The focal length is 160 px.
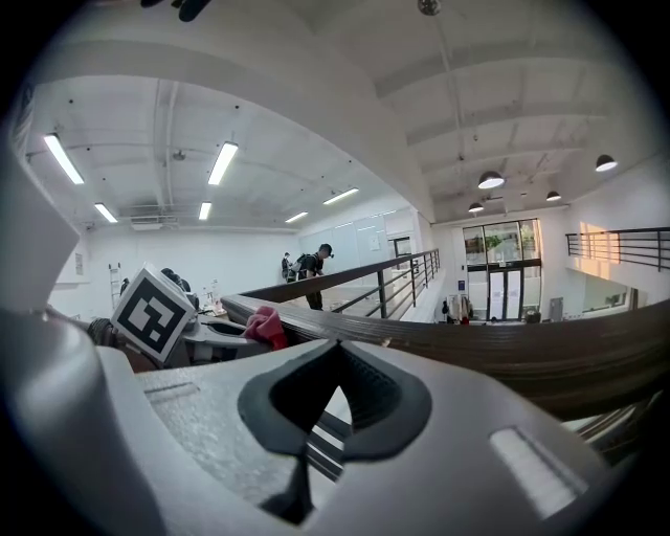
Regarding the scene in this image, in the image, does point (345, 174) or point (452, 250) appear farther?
point (452, 250)

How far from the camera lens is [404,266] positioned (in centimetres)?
547.0

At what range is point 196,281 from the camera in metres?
4.193

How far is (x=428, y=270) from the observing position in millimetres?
4425

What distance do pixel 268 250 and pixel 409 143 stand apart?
6068mm

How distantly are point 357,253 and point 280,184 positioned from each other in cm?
331.6

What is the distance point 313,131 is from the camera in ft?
3.418

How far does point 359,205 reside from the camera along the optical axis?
17.483ft

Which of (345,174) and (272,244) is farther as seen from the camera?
(272,244)

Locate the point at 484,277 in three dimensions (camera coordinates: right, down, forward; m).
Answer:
(6.072, 0.639, 5.355)

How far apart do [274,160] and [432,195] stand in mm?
5741

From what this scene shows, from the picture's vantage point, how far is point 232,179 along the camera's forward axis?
351.2 centimetres

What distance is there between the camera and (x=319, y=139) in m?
2.853

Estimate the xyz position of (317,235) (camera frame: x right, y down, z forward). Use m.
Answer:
(-0.903, -1.083, 6.019)

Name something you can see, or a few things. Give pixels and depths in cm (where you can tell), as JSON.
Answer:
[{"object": "handrail", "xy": [504, 344]}, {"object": "cloth", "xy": [266, 325], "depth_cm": 20.1}]

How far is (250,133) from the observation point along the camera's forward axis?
2.226m

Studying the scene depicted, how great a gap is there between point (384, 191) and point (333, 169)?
184.9 centimetres
